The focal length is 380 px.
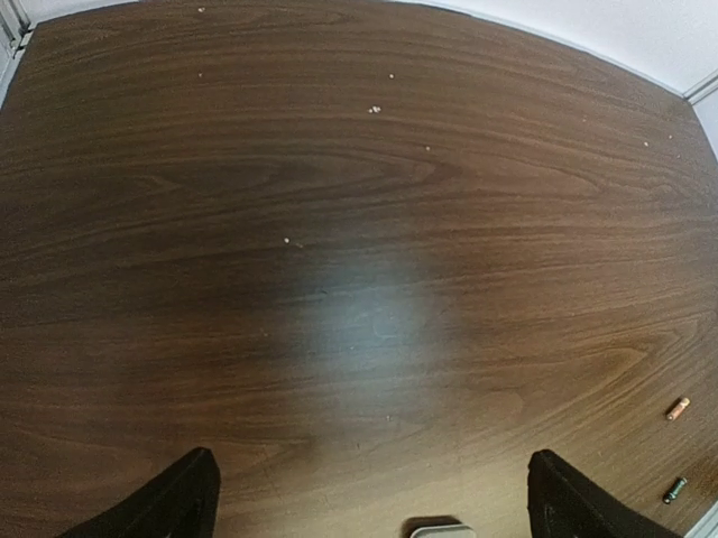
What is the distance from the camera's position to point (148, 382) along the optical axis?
0.21 metres

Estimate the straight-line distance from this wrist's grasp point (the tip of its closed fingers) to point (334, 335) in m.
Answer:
0.16

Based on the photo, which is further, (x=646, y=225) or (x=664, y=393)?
(x=646, y=225)

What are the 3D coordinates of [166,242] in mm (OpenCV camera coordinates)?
(-139, -26, 234)

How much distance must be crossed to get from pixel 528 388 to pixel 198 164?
30.9 cm

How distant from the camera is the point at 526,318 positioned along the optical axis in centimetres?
29.1

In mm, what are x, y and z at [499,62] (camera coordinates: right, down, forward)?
(150, -250, 367)

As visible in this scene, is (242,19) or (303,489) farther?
(242,19)

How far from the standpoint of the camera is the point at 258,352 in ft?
0.77

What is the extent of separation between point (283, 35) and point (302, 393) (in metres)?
0.32

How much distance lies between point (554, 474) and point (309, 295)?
19.8cm

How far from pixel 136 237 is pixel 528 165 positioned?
344 mm

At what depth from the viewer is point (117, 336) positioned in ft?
0.69

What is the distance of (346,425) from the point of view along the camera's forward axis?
23.6 centimetres

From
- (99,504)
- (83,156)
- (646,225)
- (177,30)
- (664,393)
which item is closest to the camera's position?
(99,504)

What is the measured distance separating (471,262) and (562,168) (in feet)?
0.55

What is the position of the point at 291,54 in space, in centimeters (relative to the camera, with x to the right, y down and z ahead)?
(-7.1, -20.5, 29.7)

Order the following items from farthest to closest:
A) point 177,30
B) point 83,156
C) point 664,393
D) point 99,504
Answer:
1. point 664,393
2. point 177,30
3. point 83,156
4. point 99,504

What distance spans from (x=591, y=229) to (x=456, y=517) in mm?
297

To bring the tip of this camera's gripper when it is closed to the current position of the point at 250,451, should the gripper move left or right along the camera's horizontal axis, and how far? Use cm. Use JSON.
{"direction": "left", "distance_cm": 7.6}

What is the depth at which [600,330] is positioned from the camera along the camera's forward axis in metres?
0.31

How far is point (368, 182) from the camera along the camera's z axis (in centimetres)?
28.3

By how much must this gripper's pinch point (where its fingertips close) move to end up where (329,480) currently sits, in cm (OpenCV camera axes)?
(-2.7, 7.9, 13.1)

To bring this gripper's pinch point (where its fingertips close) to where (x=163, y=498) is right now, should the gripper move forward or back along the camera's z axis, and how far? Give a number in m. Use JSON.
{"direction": "back", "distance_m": 0.028}

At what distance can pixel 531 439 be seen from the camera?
267 millimetres

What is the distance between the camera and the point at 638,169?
395 millimetres

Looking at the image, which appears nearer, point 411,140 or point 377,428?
point 377,428
